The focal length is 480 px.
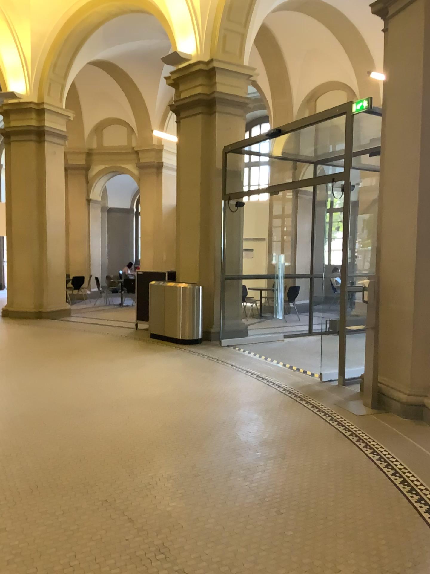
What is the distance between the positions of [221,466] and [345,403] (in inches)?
75.3

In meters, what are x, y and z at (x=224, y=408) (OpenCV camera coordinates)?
(0.10, 1.24, 4.65)

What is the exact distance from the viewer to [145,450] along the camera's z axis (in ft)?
12.0

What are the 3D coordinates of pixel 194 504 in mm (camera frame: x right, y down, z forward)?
(-117, 1355, 2895)

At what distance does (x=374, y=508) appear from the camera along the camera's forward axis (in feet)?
9.48

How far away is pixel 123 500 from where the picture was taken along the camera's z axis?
9.64ft

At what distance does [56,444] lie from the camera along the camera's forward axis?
3.75m

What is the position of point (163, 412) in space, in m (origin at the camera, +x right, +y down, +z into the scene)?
(-0.48, 1.24, 4.49)

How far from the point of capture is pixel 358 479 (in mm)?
3252

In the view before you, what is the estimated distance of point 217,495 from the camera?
3.00m

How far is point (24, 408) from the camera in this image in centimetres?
452

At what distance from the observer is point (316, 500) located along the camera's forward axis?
9.78ft

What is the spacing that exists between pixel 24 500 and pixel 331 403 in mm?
3021

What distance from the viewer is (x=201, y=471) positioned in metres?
3.33
